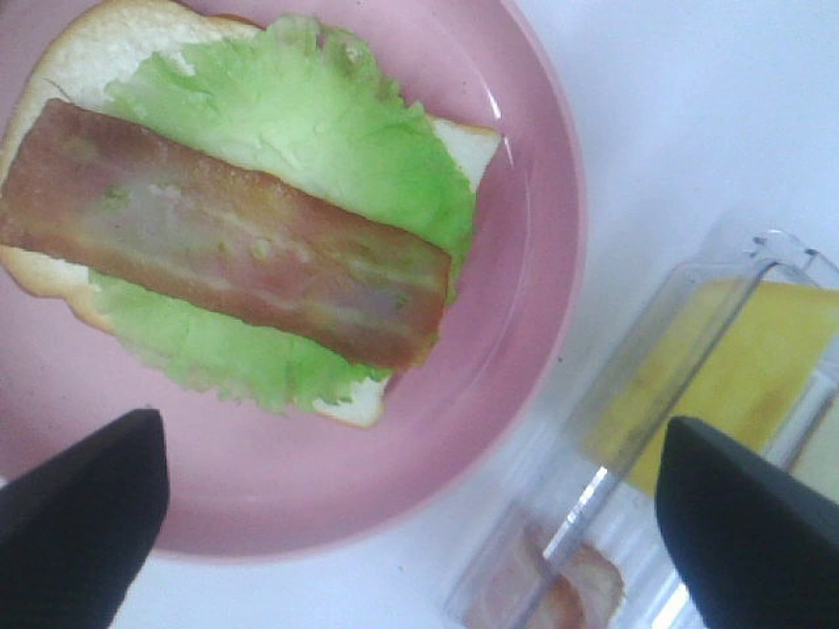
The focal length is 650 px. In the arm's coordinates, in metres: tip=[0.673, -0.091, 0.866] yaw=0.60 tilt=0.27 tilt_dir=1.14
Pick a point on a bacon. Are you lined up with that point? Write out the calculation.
Bacon: pixel (102, 195)
Where the gripper would land: (347, 326)
Error right in the picture ≈ -0.066 m
Error up in the picture ≈ 0.042 m
Picture right, in the arm's axes = (cos(yaw), sin(yaw)) = (cos(0.60), sin(0.60)) = (0.825, 0.565)
Picture up, in the arm's axes = (-sin(yaw), cos(yaw)) = (-0.565, 0.825)
Move = error right · picture right + error up · picture up = -0.066 · (0.825, 0.565) + 0.042 · (-0.565, 0.825) = (-0.078, -0.003) m
Goal = tip + move = (0.673, -0.091) + (-0.078, -0.003) = (0.595, -0.094) m
Distance to move = √((-0.078)² + (-0.003)²) = 0.078 m
Lined up (within 0.02 m)? 0.078 ≥ 0.02, so no
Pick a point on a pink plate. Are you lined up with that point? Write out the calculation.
Pink plate: pixel (266, 484)
Where the gripper would land: (347, 326)
Error right in the picture ≈ -0.026 m
Error up in the picture ≈ -0.061 m
Picture right, in the arm's axes = (cos(yaw), sin(yaw)) = (cos(0.60), sin(0.60)) = (0.825, 0.565)
Picture up, in the arm's axes = (-sin(yaw), cos(yaw)) = (-0.565, 0.825)
Move = error right · picture right + error up · picture up = -0.026 · (0.825, 0.565) + (-0.061) · (-0.565, 0.825) = (0.013, -0.065) m
Goal = tip + move = (0.673, -0.091) + (0.013, -0.065) = (0.686, -0.156) m
Distance to move = √(0.013² + (-0.065)²) = 0.066 m
Lined up (within 0.02 m)? 0.066 ≥ 0.02, so no
